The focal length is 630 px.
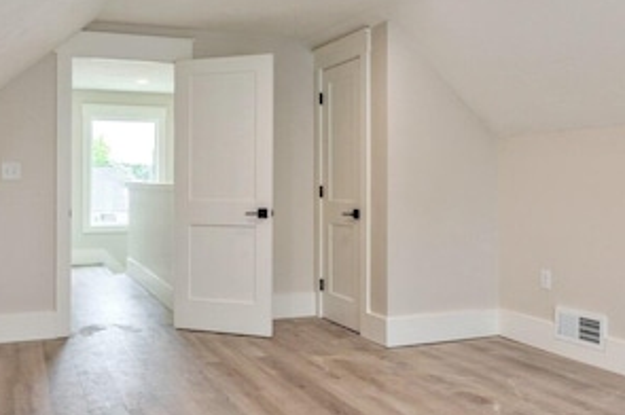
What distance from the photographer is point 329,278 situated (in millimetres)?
4836

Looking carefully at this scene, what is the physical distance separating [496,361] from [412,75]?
187 cm

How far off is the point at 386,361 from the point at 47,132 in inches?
102

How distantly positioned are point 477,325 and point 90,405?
8.79 feet

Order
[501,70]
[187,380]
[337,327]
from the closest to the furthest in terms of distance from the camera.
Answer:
1. [187,380]
2. [501,70]
3. [337,327]

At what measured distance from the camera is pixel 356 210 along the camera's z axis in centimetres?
442

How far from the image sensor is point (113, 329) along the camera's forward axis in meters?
4.34

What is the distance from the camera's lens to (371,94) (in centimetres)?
431

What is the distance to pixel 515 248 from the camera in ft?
14.2

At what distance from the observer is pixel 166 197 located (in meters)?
5.50

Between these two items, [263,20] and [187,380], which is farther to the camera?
[263,20]

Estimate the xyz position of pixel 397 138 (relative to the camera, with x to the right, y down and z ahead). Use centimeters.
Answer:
(53, -44, 415)

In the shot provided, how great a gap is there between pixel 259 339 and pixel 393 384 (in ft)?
3.86

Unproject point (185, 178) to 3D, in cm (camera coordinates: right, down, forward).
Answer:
(-92, -20, 444)

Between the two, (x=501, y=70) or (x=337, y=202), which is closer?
(x=501, y=70)

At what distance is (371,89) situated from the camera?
4307mm

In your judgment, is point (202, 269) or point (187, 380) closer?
point (187, 380)

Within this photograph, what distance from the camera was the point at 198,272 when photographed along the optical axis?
4417 mm

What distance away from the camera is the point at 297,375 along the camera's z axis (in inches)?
133

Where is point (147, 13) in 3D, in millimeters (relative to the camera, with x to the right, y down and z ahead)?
(-1093, -1263, 4092)

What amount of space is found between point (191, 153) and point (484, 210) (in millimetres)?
2073

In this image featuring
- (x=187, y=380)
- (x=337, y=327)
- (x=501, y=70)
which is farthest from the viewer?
(x=337, y=327)

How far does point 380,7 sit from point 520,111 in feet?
3.56
